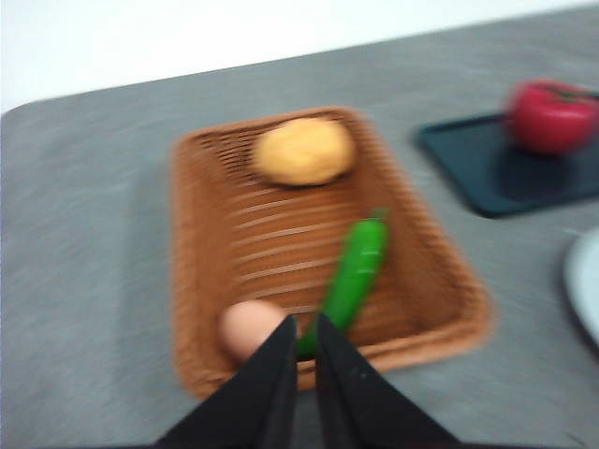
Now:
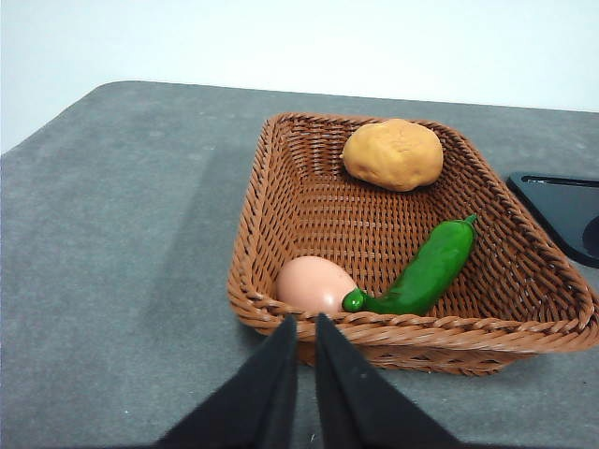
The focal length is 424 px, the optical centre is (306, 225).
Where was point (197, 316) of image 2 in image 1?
[163, 367]
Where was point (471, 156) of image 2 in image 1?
[375, 144]
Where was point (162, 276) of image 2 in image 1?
[122, 335]
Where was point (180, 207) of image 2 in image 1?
[119, 253]
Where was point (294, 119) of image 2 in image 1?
[200, 137]
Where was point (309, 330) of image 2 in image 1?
hidden
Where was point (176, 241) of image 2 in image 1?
[125, 294]
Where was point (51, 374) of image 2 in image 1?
out of view
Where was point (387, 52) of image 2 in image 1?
[282, 12]
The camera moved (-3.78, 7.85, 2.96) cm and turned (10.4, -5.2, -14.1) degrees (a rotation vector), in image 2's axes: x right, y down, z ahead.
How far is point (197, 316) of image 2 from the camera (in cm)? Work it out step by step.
In image 1: (163, 367)
Lens distortion: small
Without the rotation = (163, 367) rotated by (-10.4, 5.2, 14.1) degrees = (155, 415)
Parallax in y = 415 - 316 = 99 px
Pixels from centre = 415 - 225 = 190 px
Depth = (focal length · move down - pixels from centre · move ahead) / parallax = (424 · 7.85 - 190 · 2.96) / 99 = (3328.4 - 562.4) / 99 = 2766 / 99 = 27.9 cm
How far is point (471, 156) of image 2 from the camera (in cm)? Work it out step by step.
In image 1: (375, 144)
Lens distortion: small
Without the rotation = (375, 144) rotated by (-10.4, 5.2, 14.1) degrees = (422, 244)
Parallax in y = 244 - 156 = 88 px
Pixels from centre = 244 - 225 = 19 px
Depth = (focal length · move down - pixels from centre · move ahead) / parallax = (424 · 7.85 - 19 · 2.96) / 88 = (3328.4 - 56.24) / 88 = 3272.16 / 88 = 37.2 cm
